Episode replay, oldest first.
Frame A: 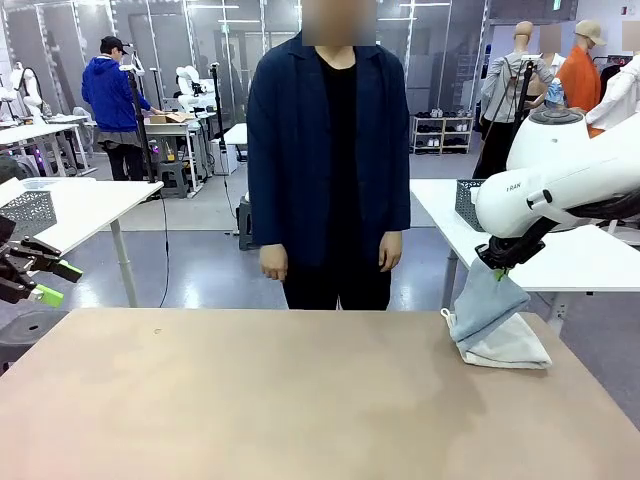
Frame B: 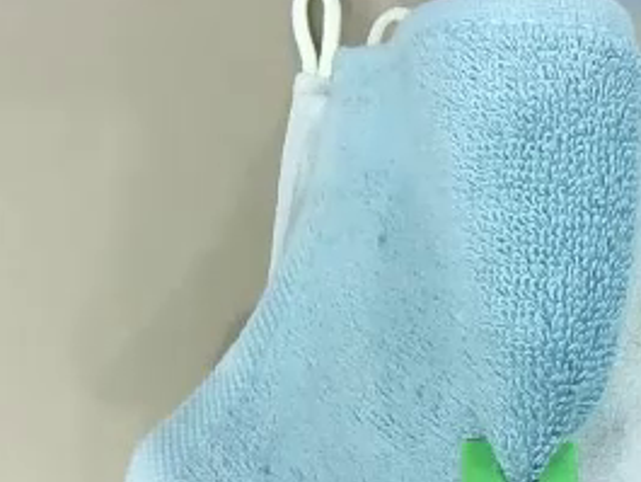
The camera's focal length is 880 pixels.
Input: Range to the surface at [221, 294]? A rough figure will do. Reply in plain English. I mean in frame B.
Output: The depth is 324 millimeters.
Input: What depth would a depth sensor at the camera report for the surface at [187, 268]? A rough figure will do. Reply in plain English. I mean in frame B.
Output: Depth: 325 millimeters.
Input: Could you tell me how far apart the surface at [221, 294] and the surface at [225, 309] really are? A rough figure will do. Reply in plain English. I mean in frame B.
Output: Around 6 millimeters.
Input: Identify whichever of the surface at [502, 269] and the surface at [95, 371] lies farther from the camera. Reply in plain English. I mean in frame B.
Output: The surface at [95, 371] is further away.
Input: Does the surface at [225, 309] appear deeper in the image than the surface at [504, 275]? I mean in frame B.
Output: Yes
